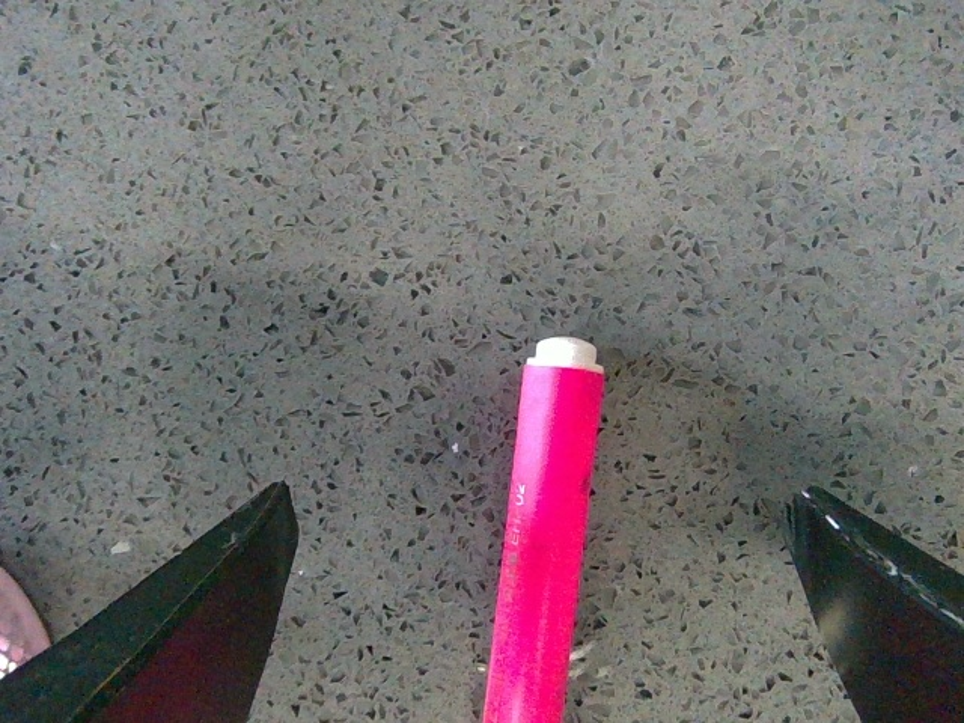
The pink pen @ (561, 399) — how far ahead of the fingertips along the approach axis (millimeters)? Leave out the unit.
13
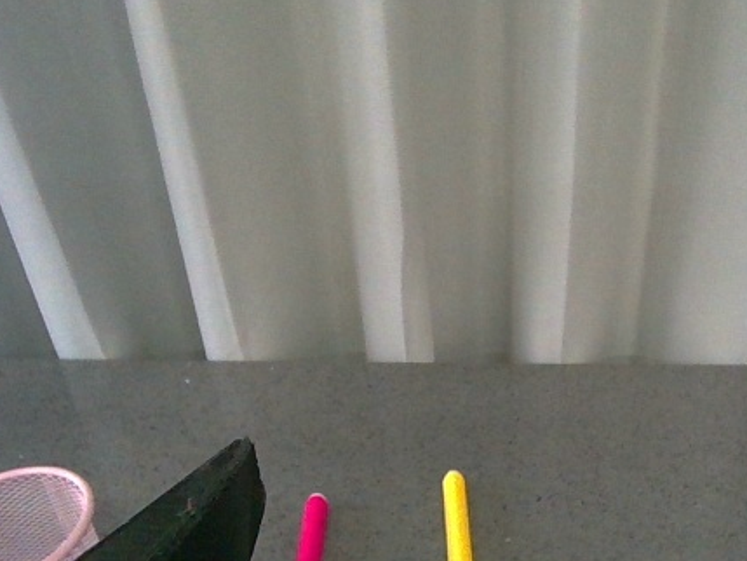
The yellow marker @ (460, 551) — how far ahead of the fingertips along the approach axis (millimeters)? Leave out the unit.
226
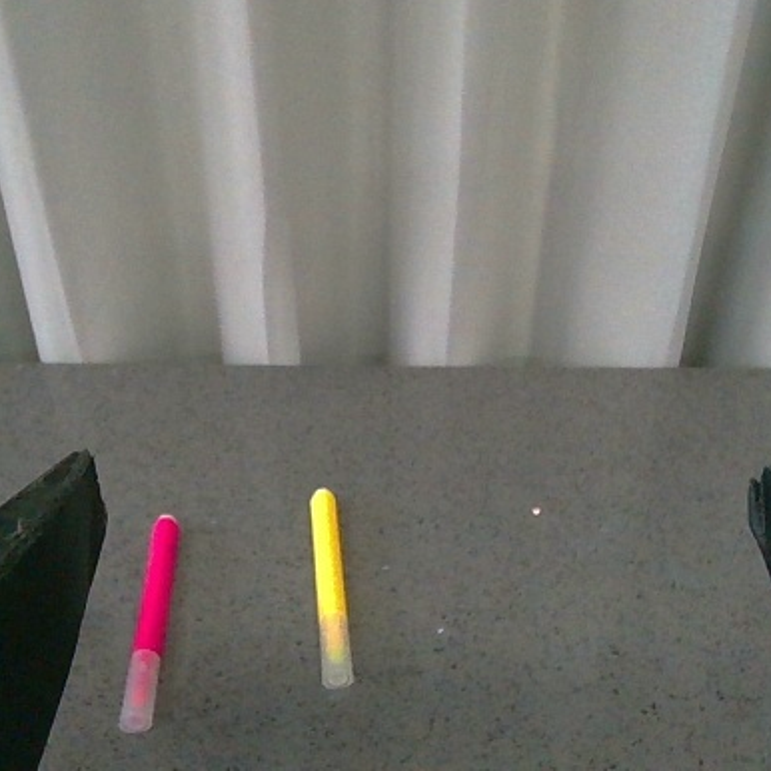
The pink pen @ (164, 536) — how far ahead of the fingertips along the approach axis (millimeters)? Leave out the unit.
260
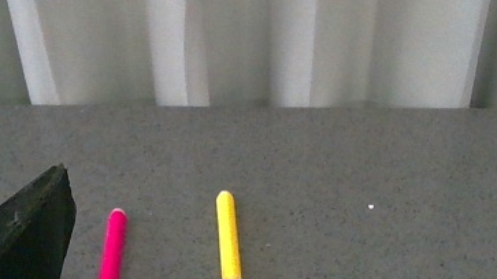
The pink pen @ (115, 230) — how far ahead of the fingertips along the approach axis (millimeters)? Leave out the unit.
252
